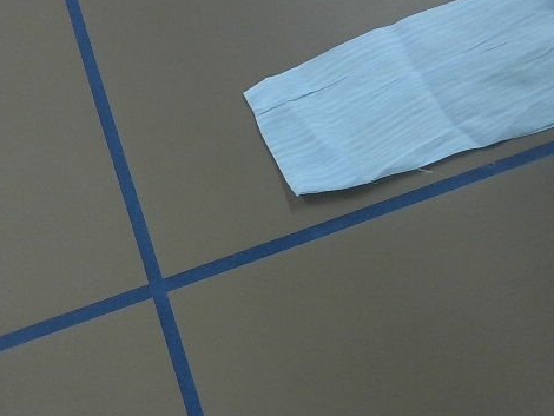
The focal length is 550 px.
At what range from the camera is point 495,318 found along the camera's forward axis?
38.5cm

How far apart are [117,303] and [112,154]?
0.112 meters

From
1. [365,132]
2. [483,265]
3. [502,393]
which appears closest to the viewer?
[502,393]

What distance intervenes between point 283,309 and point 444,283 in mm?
117

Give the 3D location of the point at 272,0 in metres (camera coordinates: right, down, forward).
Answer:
(-0.003, -0.174, 0.457)

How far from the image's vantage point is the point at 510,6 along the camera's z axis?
1.503 feet

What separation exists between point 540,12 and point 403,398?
0.335 metres

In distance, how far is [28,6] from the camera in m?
0.450

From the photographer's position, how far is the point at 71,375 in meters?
0.369

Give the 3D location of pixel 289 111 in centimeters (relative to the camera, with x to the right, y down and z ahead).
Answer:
(1.0, -7.5, 42.5)

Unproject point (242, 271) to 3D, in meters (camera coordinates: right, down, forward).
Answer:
(-0.025, 0.045, 0.391)

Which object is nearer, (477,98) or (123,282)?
(123,282)

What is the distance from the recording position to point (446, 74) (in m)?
0.437

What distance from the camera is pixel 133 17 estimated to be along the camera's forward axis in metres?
0.449

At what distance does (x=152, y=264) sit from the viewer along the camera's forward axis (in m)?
0.391

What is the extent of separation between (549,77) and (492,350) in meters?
0.224

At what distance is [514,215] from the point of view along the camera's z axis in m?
0.407

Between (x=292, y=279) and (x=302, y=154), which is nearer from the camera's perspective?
(x=292, y=279)

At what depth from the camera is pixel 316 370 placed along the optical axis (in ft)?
1.223

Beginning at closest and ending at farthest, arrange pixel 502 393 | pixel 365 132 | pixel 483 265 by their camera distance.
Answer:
pixel 502 393 → pixel 483 265 → pixel 365 132

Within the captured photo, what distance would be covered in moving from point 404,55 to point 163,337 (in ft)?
0.939

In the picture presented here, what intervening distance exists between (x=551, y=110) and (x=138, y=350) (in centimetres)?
36.0

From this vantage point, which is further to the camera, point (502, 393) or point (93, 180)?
point (93, 180)
